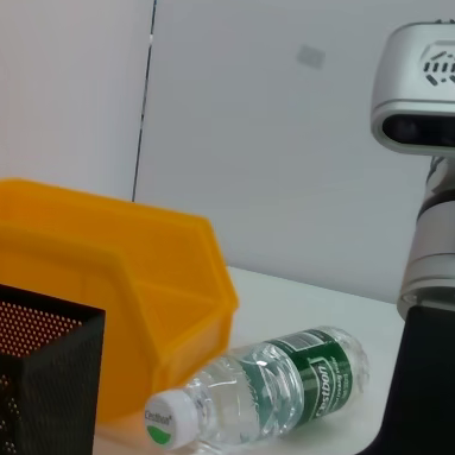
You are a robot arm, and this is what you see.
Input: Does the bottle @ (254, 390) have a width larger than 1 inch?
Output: yes
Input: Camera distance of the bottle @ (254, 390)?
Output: 44.0 centimeters
